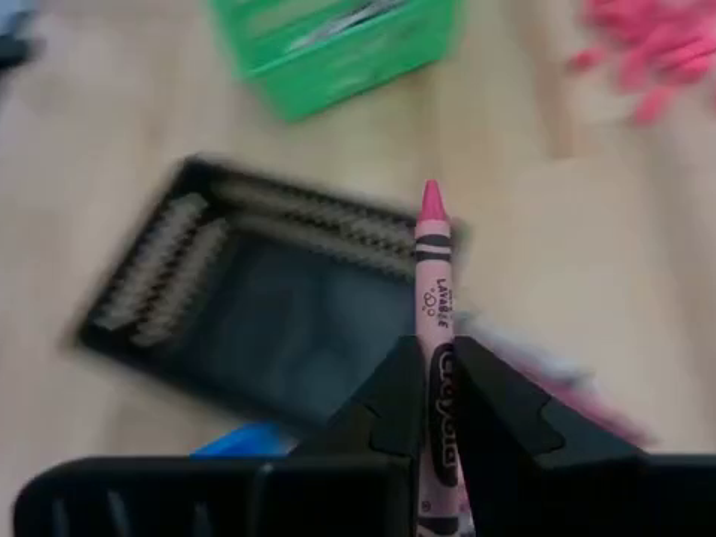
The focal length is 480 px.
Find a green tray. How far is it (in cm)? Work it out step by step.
Pixel: (306, 76)
Edges: (233, 60), (434, 60)
Apparent size = 434 − 233 = 201 px
True size ≈ 13.3 cm
Depth = focal length × true size / apparent size = 480 × 13.3 / 201 = 31.8 cm
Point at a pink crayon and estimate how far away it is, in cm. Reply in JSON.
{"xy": [439, 497], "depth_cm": 8.7}
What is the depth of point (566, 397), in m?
0.225
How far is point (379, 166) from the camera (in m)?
0.302
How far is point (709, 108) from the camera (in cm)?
29.2
